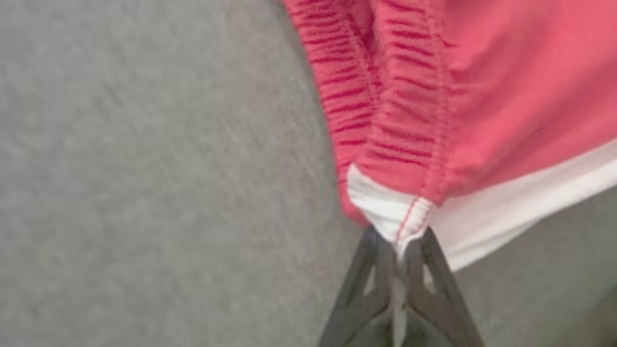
What distance separates the spot at pixel (x=22, y=232) from the camera?
A. 200 millimetres
B. 116 millimetres
B. 116 millimetres
The spot at pixel (x=22, y=232) and the spot at pixel (x=154, y=164): distance?
A. 18 millimetres
B. 10 millimetres
C. 32 millimetres
D. 6 millimetres
C. 32 millimetres
Can you measure the spot at pixel (x=533, y=93) to the spot at pixel (x=60, y=151)?
A. 127 millimetres
B. 202 millimetres
C. 80 millimetres
A. 127 millimetres
What depth would a depth sensor at the camera report for the spot at pixel (x=31, y=340)?
A. 110 millimetres
B. 50 millimetres
C. 242 millimetres
D. 23 millimetres
A. 110 millimetres
Camera distance of the spot at pixel (x=533, y=93)?
A. 298 millimetres
B. 128 millimetres
C. 195 millimetres
B. 128 millimetres
Check whether the distance from the camera to the spot at pixel (x=131, y=137) is below 210 millimetres.
A. No
B. Yes
B. Yes
Using depth, how far is the spot at pixel (x=131, y=137) from the spot at pixel (x=31, y=340)?
A. 103 millimetres
B. 73 millimetres
C. 52 millimetres
C. 52 millimetres
